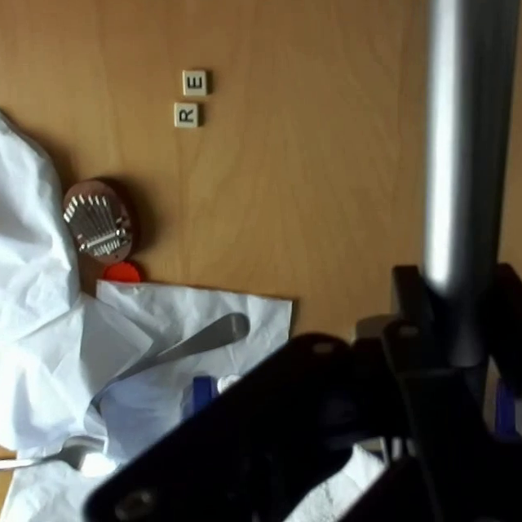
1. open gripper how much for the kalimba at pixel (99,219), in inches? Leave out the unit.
1.9
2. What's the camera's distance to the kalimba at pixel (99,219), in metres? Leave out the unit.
0.477
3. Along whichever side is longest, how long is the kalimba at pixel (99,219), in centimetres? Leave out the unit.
6.9
